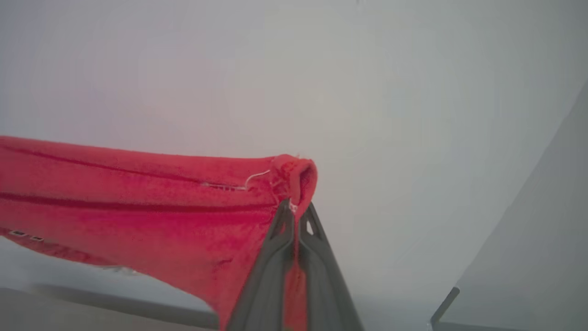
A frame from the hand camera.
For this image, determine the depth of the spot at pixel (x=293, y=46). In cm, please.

23.3

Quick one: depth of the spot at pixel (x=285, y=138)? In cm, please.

26.0

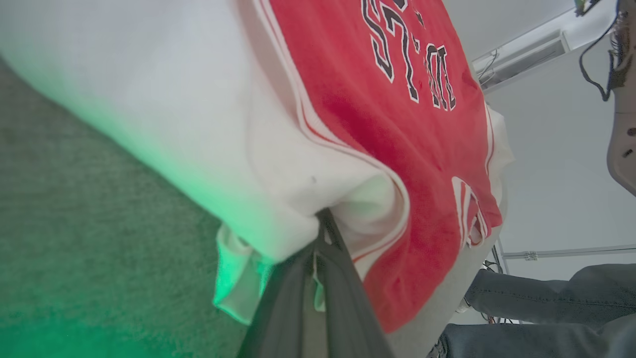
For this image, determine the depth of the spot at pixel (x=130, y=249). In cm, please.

6.6

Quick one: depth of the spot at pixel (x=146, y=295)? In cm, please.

6.6

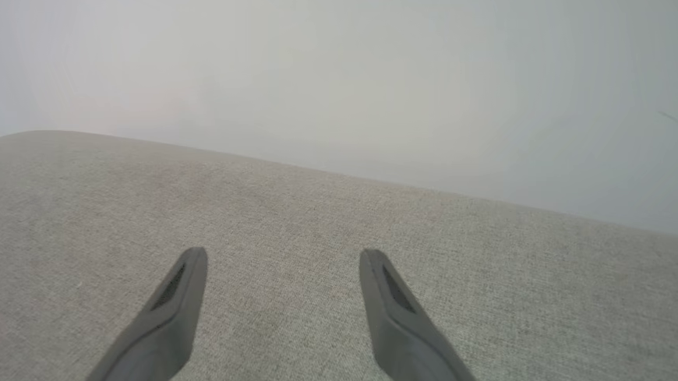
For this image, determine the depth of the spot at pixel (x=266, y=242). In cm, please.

22.4

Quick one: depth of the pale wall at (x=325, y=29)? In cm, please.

40.6

